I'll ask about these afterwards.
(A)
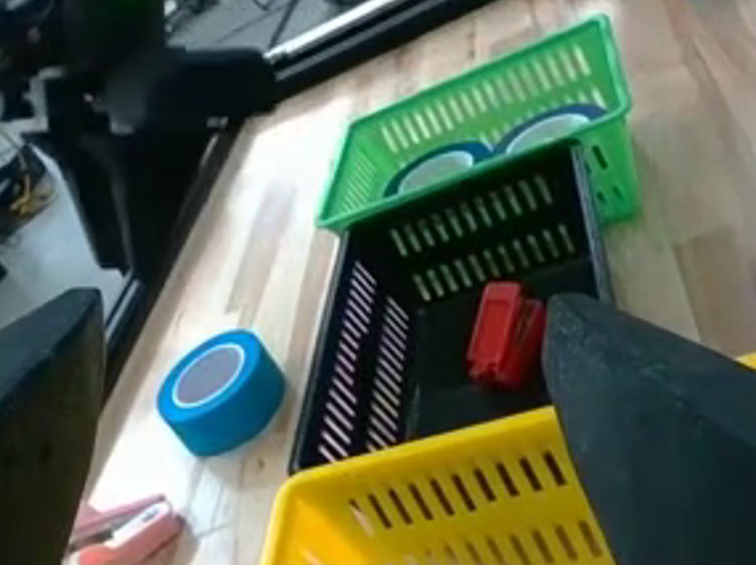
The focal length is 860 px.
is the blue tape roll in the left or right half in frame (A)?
Left.
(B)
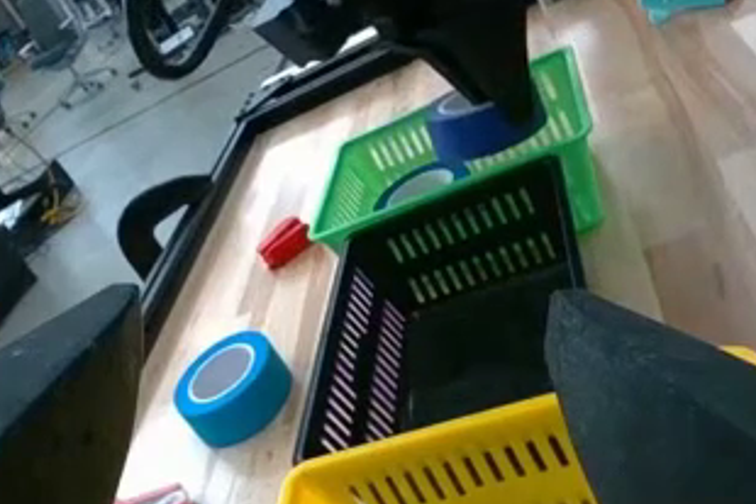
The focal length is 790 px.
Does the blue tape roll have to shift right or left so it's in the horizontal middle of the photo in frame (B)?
Right.
